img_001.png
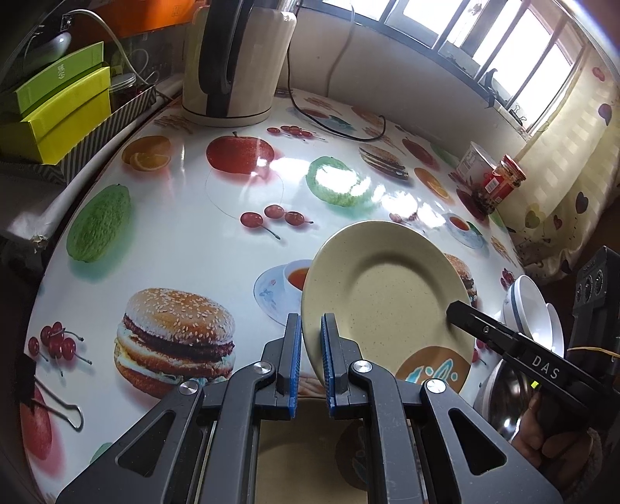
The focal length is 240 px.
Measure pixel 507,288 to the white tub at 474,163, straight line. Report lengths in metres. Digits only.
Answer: 0.286
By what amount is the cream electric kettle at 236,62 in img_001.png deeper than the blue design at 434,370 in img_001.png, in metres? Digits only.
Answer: 0.064
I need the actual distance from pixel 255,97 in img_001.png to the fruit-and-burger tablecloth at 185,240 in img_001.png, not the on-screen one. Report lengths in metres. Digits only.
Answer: 0.220
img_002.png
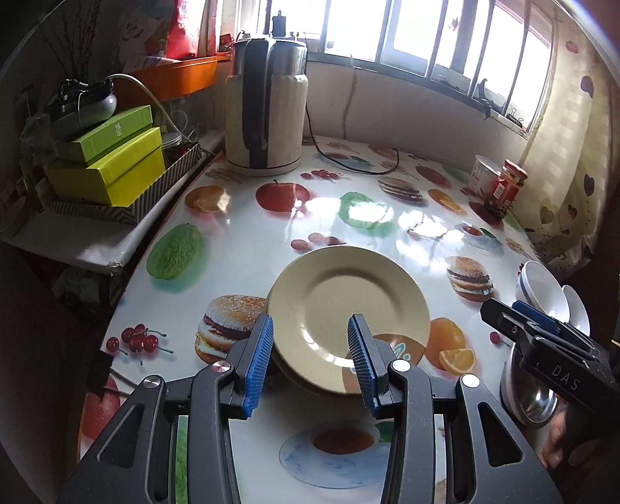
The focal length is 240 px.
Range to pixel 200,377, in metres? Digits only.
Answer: 0.067
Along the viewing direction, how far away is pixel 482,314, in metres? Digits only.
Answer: 0.139
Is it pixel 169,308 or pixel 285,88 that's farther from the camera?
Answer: pixel 285,88
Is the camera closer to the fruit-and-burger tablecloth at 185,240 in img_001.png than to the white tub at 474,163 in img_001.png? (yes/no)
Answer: Yes.
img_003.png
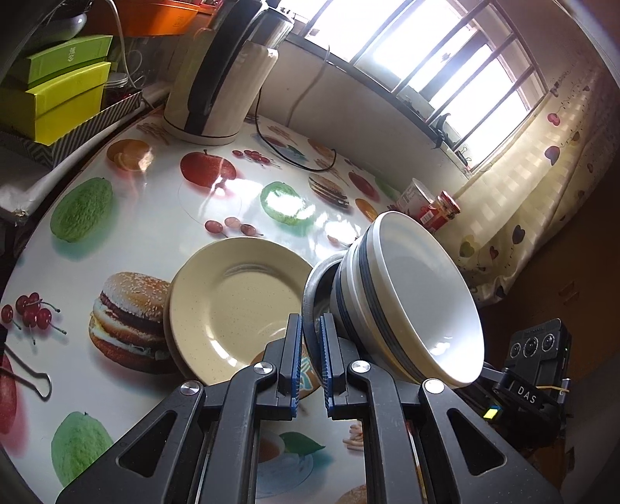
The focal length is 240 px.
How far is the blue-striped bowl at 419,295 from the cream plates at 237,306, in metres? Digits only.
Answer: 0.142
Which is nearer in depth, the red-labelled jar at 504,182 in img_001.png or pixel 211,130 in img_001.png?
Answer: pixel 211,130 in img_001.png
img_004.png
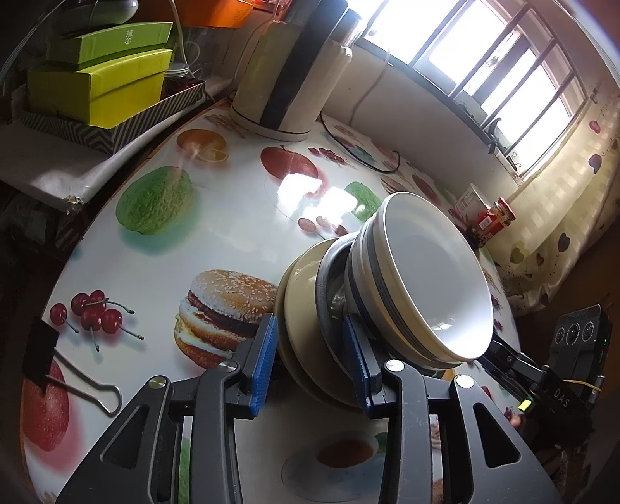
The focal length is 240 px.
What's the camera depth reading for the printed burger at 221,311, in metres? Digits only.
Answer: 0.166
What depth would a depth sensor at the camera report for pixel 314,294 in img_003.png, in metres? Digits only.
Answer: 0.132
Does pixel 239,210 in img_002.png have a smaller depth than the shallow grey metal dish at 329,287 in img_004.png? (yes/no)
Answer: No.
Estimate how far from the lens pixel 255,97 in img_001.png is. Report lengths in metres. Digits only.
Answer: 0.261
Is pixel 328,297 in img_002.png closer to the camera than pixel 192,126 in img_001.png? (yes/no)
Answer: Yes.
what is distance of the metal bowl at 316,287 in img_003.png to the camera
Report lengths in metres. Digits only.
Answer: 0.135
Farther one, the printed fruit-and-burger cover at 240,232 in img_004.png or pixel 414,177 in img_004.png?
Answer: pixel 414,177 in img_004.png
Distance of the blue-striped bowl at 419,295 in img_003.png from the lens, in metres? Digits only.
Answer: 0.155
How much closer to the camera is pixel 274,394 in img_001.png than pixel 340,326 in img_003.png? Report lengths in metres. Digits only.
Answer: 0.040
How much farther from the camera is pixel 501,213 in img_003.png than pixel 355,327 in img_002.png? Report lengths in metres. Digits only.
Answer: 0.421
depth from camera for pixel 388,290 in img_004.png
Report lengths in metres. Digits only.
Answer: 0.095
